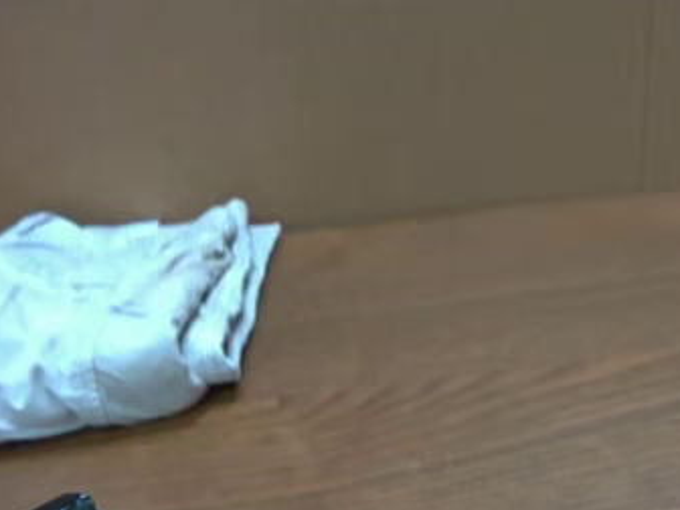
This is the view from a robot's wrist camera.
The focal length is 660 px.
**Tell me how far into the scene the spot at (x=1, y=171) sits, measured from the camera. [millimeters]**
646

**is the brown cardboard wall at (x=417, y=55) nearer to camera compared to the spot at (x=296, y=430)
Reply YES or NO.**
NO.

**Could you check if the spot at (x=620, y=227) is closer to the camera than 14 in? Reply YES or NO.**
NO.

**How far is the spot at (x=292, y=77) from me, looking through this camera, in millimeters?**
582

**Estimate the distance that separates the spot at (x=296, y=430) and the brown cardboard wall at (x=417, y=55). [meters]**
0.338

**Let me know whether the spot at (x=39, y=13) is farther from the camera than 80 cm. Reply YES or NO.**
NO.

